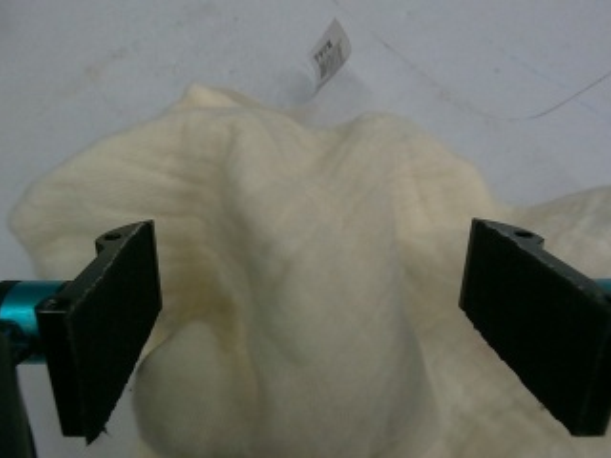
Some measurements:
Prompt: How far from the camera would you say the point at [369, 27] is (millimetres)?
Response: 200 mm

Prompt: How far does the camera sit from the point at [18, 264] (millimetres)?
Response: 153 mm

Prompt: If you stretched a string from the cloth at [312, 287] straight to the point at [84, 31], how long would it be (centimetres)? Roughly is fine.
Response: 21 cm

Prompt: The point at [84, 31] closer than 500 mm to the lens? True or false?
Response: true

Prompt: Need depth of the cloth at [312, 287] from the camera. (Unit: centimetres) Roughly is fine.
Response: 8 cm

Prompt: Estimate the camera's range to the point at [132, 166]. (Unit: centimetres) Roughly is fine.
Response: 11 cm

